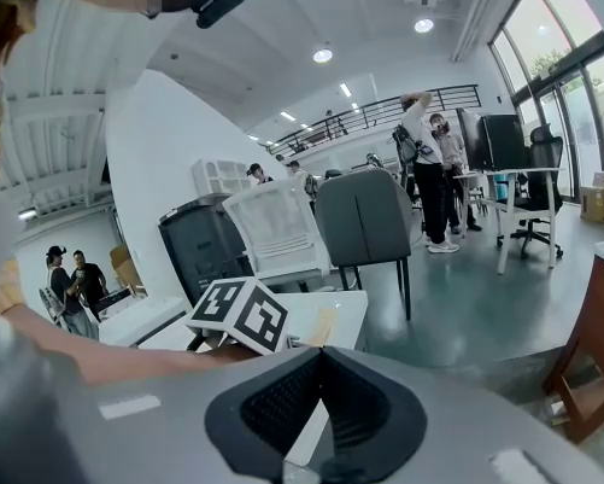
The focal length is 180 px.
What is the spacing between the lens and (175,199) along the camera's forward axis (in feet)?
6.84

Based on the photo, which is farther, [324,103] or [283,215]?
[324,103]

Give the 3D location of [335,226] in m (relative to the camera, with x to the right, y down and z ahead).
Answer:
(0.141, -0.067, 0.755)

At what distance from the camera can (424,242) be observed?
185.0cm

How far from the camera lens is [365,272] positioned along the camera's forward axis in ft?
5.24

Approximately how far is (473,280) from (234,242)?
1.75 m

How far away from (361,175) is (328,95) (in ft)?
20.13

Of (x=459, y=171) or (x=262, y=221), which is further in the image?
(x=459, y=171)

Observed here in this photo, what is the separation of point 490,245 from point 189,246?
2607 mm

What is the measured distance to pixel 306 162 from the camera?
5.62 m

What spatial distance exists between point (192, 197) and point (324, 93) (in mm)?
5250

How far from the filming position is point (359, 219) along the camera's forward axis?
2.321 feet

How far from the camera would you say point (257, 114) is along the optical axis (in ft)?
17.73

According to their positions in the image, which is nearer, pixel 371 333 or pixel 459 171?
pixel 371 333

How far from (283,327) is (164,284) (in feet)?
4.91

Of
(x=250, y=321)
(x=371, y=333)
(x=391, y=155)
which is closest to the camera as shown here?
(x=250, y=321)

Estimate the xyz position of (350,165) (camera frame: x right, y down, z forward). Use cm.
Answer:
(144.2, -236.1, 528.8)

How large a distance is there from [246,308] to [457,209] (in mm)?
2467

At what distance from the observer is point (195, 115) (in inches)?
98.11

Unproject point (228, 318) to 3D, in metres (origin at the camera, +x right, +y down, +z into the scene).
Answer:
(-0.064, 0.063, 0.143)

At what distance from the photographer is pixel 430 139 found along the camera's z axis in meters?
1.30

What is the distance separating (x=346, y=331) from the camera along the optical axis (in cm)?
35.0

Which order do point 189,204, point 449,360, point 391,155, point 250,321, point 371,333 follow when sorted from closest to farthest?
point 250,321 → point 449,360 → point 371,333 → point 189,204 → point 391,155
